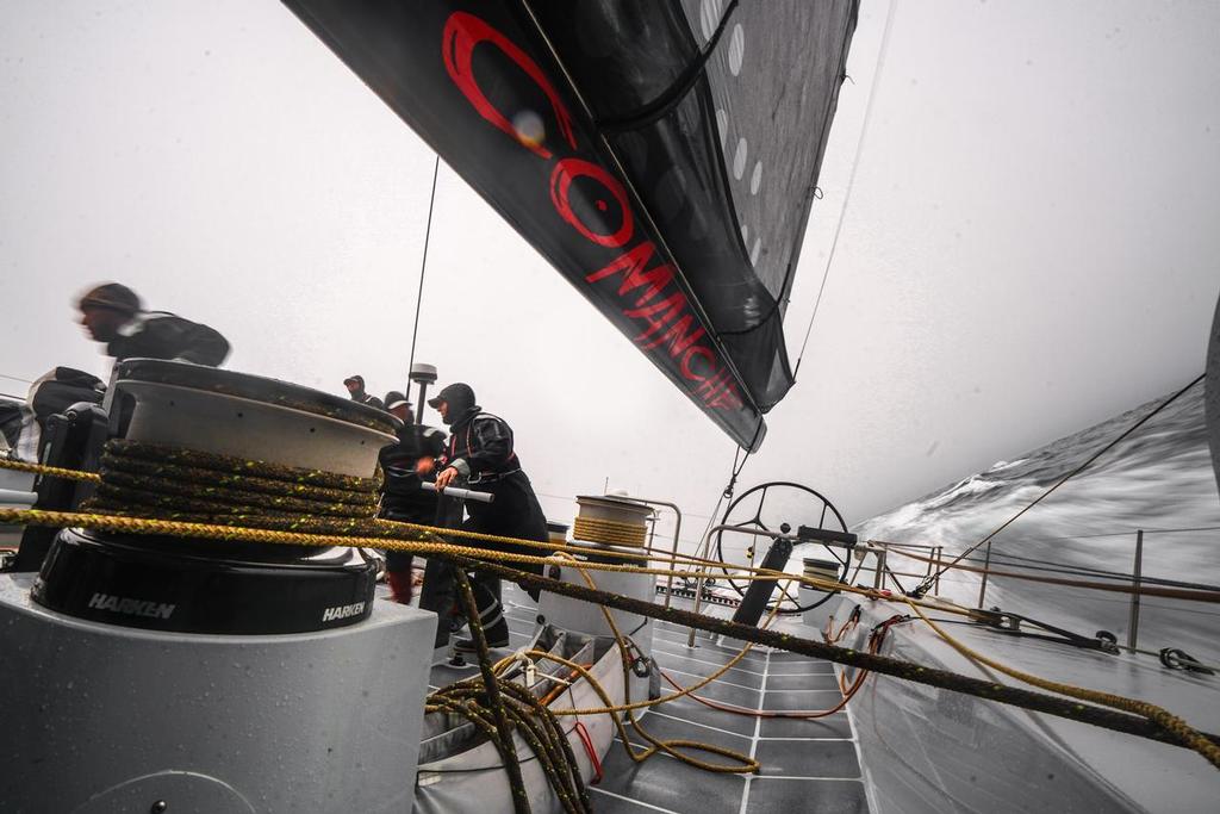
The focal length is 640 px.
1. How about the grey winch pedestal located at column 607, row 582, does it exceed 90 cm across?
No
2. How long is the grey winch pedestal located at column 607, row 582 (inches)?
Approximately 42.2 in
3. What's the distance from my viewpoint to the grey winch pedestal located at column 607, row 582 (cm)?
Approximately 342.7 cm
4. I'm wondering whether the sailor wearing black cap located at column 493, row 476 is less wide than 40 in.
Yes
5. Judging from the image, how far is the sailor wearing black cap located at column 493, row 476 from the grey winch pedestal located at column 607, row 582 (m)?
Approximately 0.992 m
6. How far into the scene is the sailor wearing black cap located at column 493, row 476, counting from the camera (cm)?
Approximately 390.6 cm
